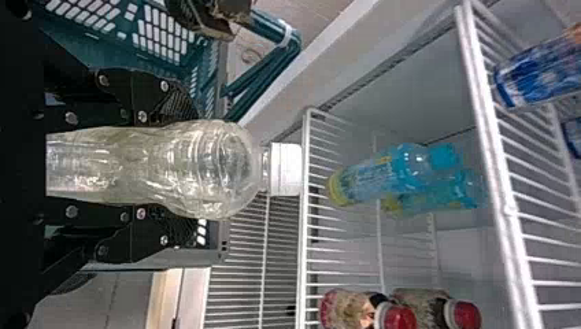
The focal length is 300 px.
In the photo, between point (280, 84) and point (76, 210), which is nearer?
point (76, 210)

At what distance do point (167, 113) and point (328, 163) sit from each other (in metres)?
0.439

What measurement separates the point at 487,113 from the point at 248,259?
79.2 centimetres

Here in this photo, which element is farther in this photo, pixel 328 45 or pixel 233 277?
pixel 233 277

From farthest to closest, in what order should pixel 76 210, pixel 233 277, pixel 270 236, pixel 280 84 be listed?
1. pixel 270 236
2. pixel 233 277
3. pixel 280 84
4. pixel 76 210

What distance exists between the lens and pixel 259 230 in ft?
3.095

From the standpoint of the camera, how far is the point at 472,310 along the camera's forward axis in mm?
411

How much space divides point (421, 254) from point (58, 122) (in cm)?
65.8

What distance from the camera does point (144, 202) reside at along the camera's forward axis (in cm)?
14.9

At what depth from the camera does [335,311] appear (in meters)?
0.397

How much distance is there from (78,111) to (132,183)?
0.042m

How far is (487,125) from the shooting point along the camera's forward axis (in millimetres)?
249

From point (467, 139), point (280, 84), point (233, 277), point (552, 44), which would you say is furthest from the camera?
point (233, 277)

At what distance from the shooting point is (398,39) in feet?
1.238

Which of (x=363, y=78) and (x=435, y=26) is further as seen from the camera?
(x=363, y=78)

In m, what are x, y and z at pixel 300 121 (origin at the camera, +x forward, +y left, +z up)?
(0.591, -0.011, 0.083)

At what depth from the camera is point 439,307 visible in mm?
427

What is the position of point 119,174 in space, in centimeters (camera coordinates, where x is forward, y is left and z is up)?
(14.2, 8.4, -0.6)

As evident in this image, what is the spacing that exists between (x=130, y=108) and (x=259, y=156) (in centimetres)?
6.4

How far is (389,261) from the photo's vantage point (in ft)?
2.007

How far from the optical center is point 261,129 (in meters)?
0.632

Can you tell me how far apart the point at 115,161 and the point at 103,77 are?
0.131 feet

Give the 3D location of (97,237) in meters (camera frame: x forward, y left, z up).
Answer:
(0.122, 0.082, -0.031)
